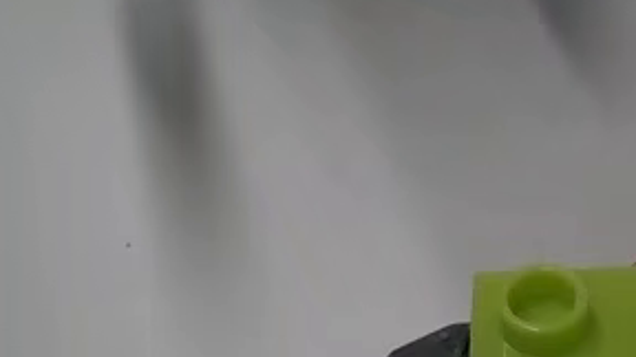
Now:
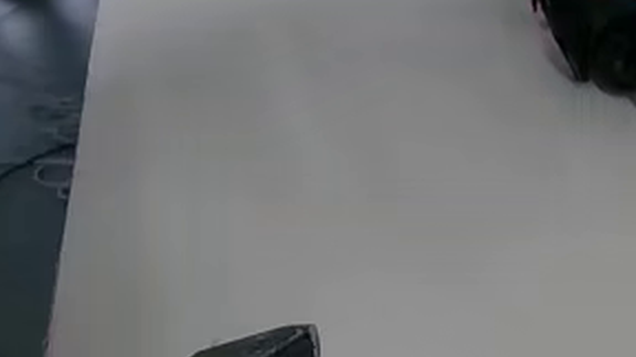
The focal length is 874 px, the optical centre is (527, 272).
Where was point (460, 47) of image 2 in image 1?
out of view
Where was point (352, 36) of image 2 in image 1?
out of view
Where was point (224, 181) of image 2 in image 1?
out of view
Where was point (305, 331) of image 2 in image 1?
on the gripper
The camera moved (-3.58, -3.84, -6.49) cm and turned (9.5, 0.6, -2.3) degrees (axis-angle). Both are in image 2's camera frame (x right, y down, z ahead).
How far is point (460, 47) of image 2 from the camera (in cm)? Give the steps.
Same point in image 1: out of view, so can't triangulate
Estimated depth ≈ 36.2 cm
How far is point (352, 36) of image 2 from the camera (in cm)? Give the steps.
Same point in image 1: out of view, so can't triangulate
Estimated depth ≈ 36.6 cm
